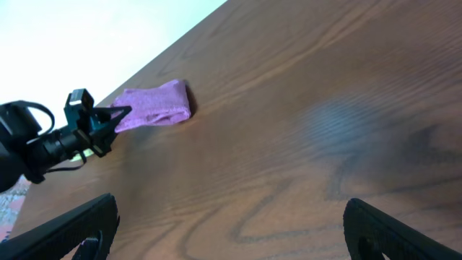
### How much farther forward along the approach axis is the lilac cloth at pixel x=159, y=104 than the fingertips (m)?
0.378

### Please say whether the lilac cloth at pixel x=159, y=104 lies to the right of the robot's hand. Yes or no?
no

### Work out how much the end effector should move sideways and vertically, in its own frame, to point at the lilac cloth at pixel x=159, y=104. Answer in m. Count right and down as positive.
(-0.142, 0.080)

